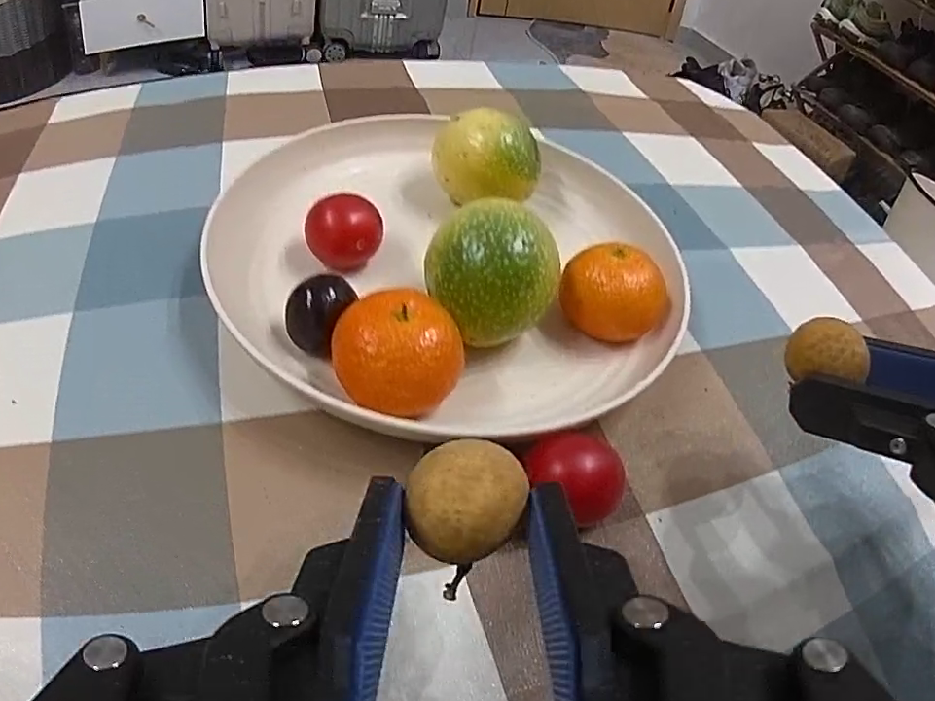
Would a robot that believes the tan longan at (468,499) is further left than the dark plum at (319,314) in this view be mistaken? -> Yes.
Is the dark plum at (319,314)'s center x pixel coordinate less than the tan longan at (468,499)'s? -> Yes.
